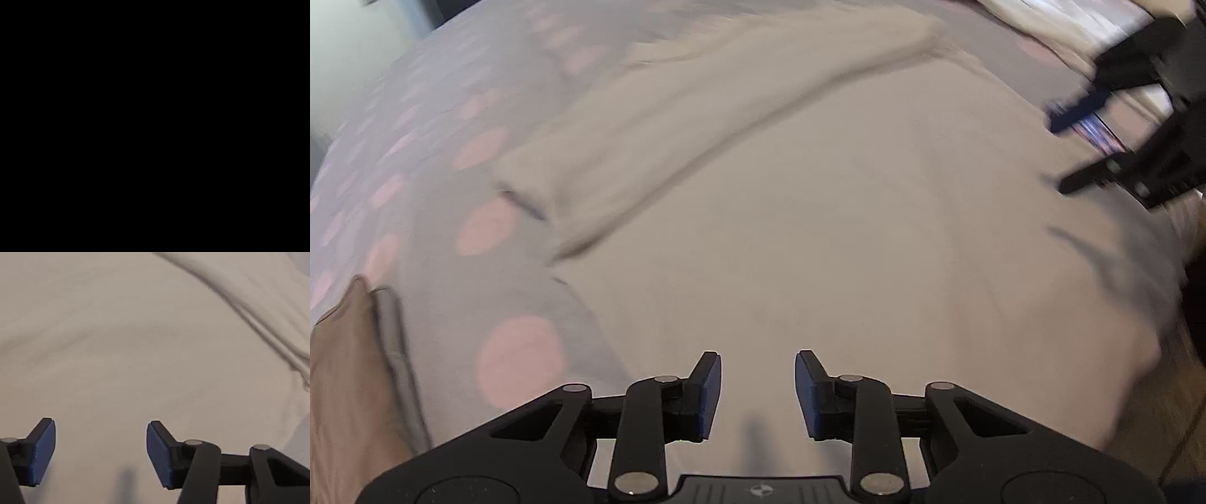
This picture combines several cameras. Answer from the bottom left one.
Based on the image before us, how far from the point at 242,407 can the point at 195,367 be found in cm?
5.5

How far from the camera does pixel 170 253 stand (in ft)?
1.06

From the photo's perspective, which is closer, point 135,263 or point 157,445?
point 157,445

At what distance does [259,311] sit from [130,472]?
0.713 feet

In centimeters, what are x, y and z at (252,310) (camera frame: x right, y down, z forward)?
(10.7, -7.0, 32.0)

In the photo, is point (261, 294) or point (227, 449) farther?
point (261, 294)

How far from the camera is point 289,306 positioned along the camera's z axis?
0.34m

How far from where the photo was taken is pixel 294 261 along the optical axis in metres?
0.43

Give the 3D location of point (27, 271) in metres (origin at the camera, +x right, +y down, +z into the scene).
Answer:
(-0.114, -0.096, 0.254)

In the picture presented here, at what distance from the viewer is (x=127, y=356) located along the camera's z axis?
0.25 metres

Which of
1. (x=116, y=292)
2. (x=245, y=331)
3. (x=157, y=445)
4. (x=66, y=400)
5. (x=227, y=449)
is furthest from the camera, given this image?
(x=245, y=331)

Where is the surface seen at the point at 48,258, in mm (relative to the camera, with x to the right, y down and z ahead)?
(-99, -114, 268)

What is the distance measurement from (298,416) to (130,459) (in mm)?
173

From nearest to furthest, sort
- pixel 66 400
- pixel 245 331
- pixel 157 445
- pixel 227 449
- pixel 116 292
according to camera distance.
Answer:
pixel 157 445
pixel 66 400
pixel 227 449
pixel 116 292
pixel 245 331

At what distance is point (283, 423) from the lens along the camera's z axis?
273 millimetres

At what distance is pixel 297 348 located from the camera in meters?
0.30

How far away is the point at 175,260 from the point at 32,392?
0.21m

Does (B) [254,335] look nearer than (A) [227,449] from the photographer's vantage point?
No

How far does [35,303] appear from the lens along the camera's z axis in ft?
0.79

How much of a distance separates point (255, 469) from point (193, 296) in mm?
248

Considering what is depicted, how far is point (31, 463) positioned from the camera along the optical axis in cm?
9.2

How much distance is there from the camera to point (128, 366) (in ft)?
0.81

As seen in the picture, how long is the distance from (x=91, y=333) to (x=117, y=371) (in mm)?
39
